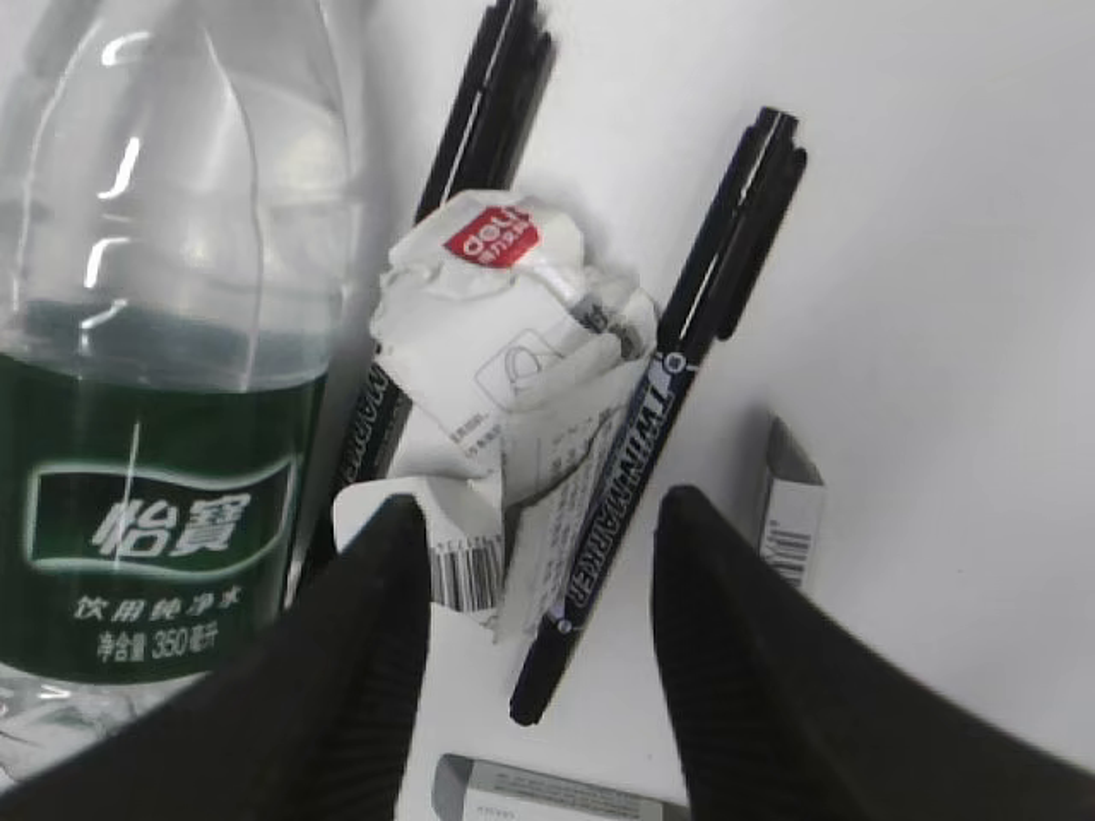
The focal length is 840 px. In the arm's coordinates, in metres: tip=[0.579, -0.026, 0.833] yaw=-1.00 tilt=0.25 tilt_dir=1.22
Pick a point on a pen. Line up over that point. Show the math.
Pen: at (678, 375)
Where the gripper would land: (559, 494)
Offset right in the image ≈ 0.020 m
Offset up in the image ≈ 0.017 m
Image right, in the arm's axes = (cos(yaw), sin(yaw)) = (cos(-1.00), sin(-1.00)) = (0.540, -0.841)
Image up, in the arm's axes = (-sin(yaw), cos(yaw)) = (0.841, 0.540)
Move = offset right × image right + offset up × image up = 0.020 × (0.540, -0.841) + 0.017 × (0.841, 0.540) = (0.025, -0.008) m
Goal = tip + move = (0.579, -0.026) + (0.025, -0.008) = (0.604, -0.034) m
Distance to move = √(0.025² + (-0.008)²) = 0.026 m
Lined up before the move (within 0.02 m)? 0.026 ≥ 0.02, so no
